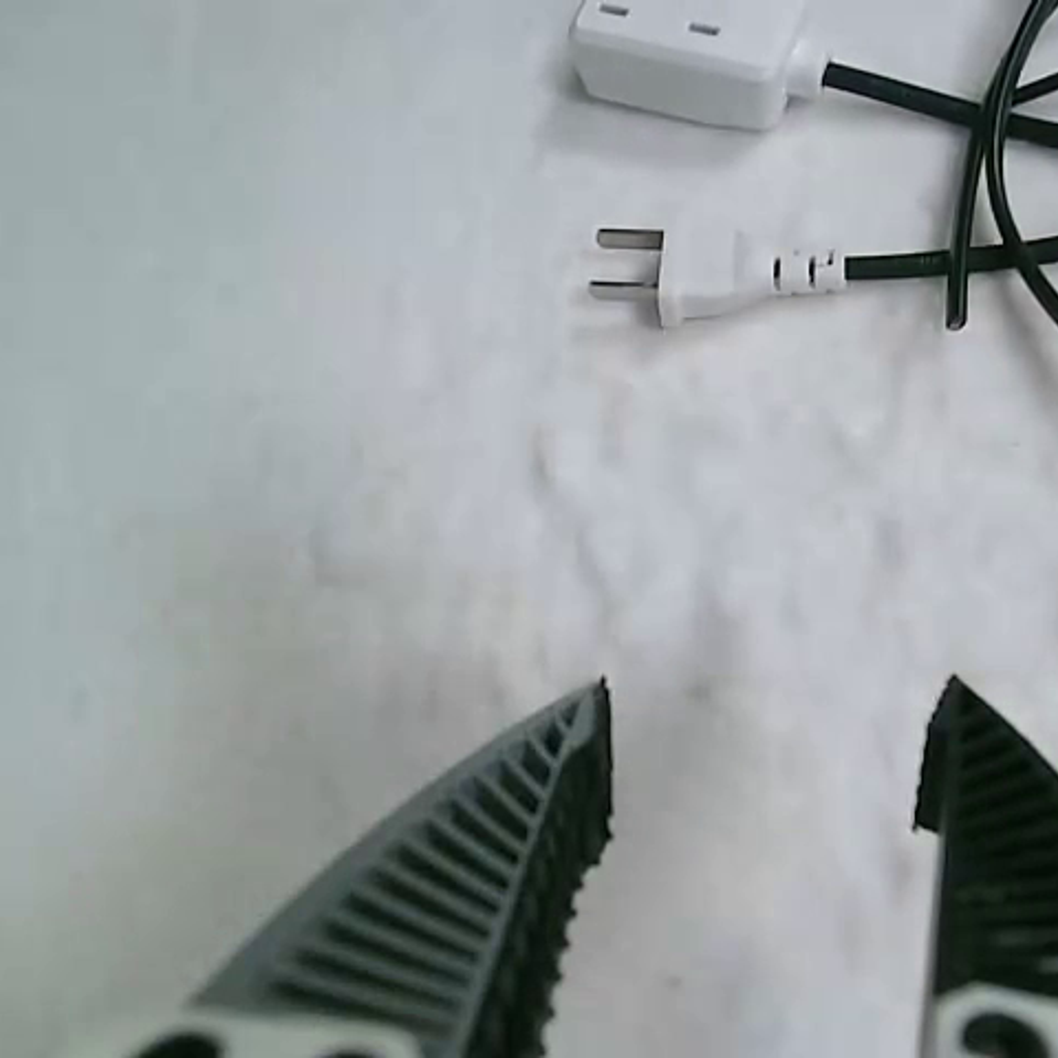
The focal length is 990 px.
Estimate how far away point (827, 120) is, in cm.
22.2
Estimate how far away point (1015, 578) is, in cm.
17.9
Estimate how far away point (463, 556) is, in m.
0.205
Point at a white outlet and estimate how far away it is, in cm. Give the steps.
Position in the image: (693, 56)
Edge pixels: (574, 66), (796, 66)
Span in pixels = 796 − 574 = 222 px
True span ≈ 5.0 cm
Distance = focal length × true span ÷ span in pixels = 990 × 5.0 ÷ 222 = 22.3 cm
